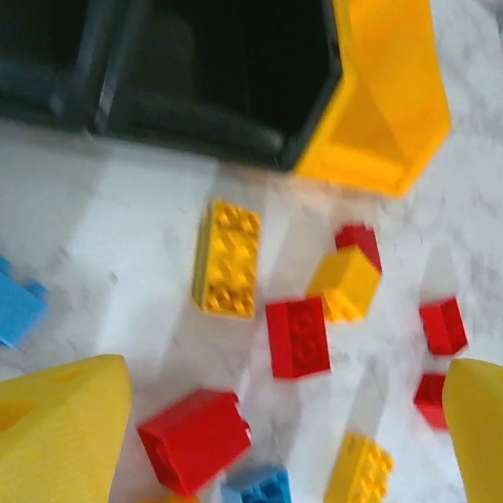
If the yellow-orange lego at pixel x=227, y=247 were in the middle of the frame, which direction, right or left, would the camera turn to put the yellow-orange brick at pixel x=346, y=280 there instead?
A) right
B) left
Answer: A) right
If the gripper were lined up over the yellow-orange brick at pixel x=346, y=280 but meant to reach the light blue lego at pixel x=262, y=485, which way should it shift in the image, right or left?
A) left
B) right
Answer: A) left
